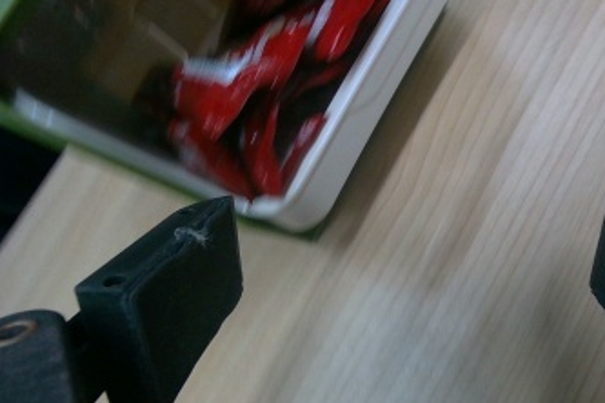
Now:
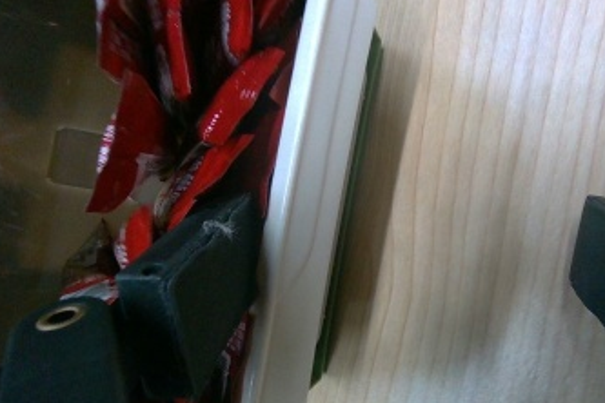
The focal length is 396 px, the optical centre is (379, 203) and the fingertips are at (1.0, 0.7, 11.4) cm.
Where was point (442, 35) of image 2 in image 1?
[497, 11]
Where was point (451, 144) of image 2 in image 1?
[477, 90]
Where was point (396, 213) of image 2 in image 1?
[419, 128]
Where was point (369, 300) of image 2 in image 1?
[375, 190]
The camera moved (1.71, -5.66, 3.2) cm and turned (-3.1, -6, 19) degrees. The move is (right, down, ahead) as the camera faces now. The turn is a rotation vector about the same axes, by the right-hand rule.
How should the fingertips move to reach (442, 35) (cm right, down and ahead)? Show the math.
Same point in image 1: (497, 11)
Lens distortion: small
Corrected for the turn = (497, 11) rotated by (3.1, 6, -19) degrees = (469, -59)
Parallax in y = -59 − 35 = -94 px
Pixels from centre = -59 − 203 = -262 px
Depth = (focal length × move down − pixels from centre × move ahead) / parallax = (396 × (-5.66) − (-262) × 3.2) / (-94) = (-2241.36 − (-838.4)) / (-94) = -1402.96 / (-94) = 14.9 cm
Right of the camera = (x − centre x) × depth / focal length = (442 − 379) × 14.9 / 396 = 2.4 cm
Down from the camera = (y − centre y) × depth / focal length = (35 − 203) × 14.9 / 396 = -6.3 cm
Offset = (right, down, depth) − fingertips = (2.4, -6.3, 14.9) − (1.0, 0.7, 11.4) = (1.4, -7.0, 3.5) cm
If I closed now, would that point be between the fingertips? no
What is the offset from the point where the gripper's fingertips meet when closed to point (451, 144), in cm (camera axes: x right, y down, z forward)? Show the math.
Same point in image 1: (477, 90)
Lens distortion: small
Corrected for the turn = (477, 90) rotated by (3.1, 6, -19) degrees = (476, 29)
Parallax in y = 29 − 144 = -115 px
Pixels from centre = 29 − 203 = -174 px
Depth = (focal length × move down − pixels from centre × move ahead) / parallax = (396 × (-5.66) − (-174) × 3.2) / (-115) = (-2241.36 − (-556.8)) / (-115) = -1684.56 / (-115) = 14.6 cm
Right of the camera = (x − centre x) × depth / focal length = (451 − 379) × 14.6 / 396 = 2.7 cm
Down from the camera = (y − centre y) × depth / focal length = (144 − 203) × 14.6 / 396 = -2.2 cm
Offset = (right, down, depth) − fingertips = (2.7, -2.2, 14.6) − (1.0, 0.7, 11.4) = (1.7, -2.9, 3.2) cm
If I closed now, would that point be between the fingertips? no
